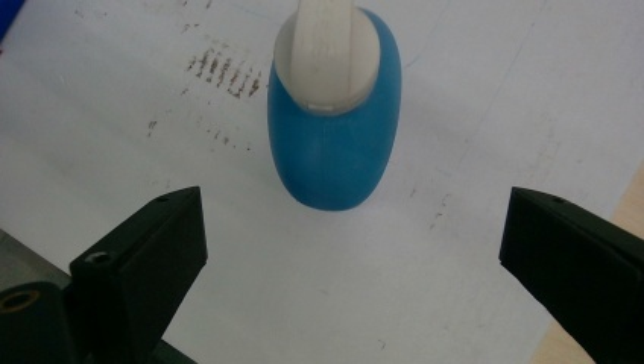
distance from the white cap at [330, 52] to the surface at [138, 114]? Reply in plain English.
It's about 280 mm.
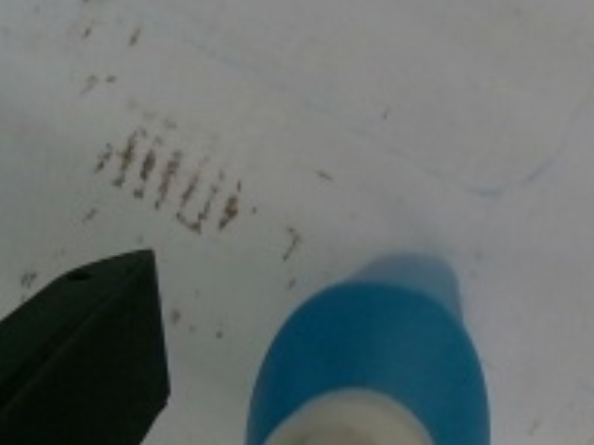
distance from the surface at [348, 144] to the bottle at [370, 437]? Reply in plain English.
It's about 209 mm.
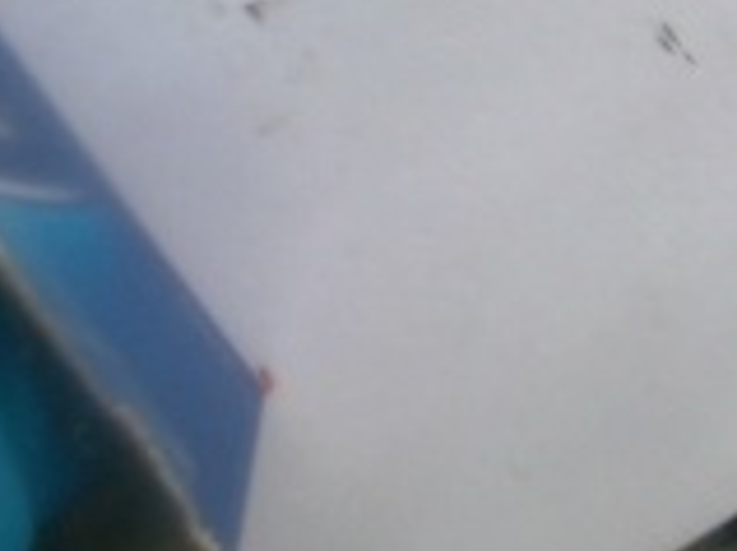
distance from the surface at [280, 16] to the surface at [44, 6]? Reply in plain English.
It's about 85 mm.
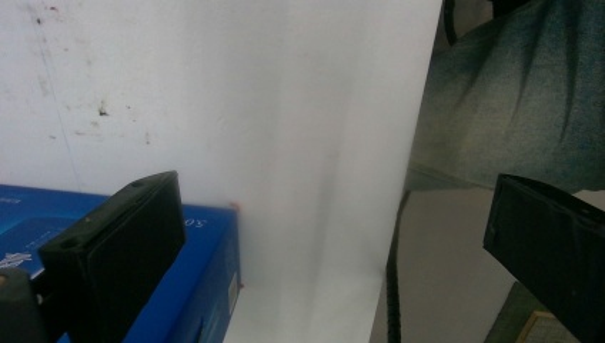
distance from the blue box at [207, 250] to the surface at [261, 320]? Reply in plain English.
It's about 153 mm.
